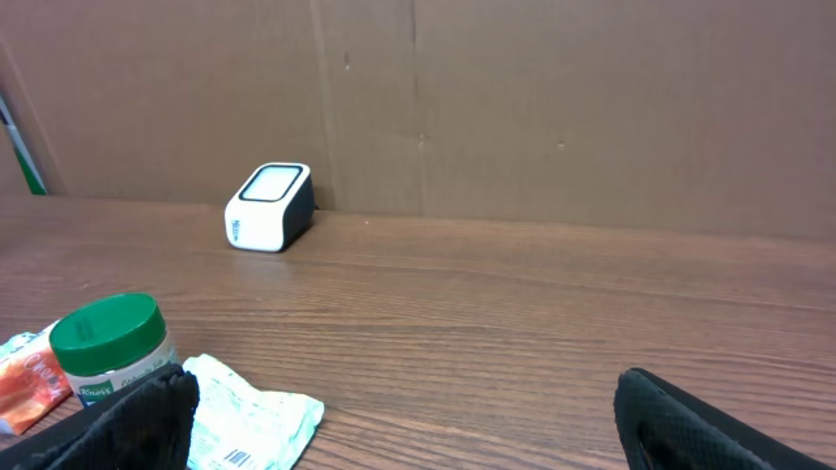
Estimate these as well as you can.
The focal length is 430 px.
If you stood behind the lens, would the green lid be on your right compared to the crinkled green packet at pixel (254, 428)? no
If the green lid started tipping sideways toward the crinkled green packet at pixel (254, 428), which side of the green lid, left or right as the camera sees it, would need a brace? right
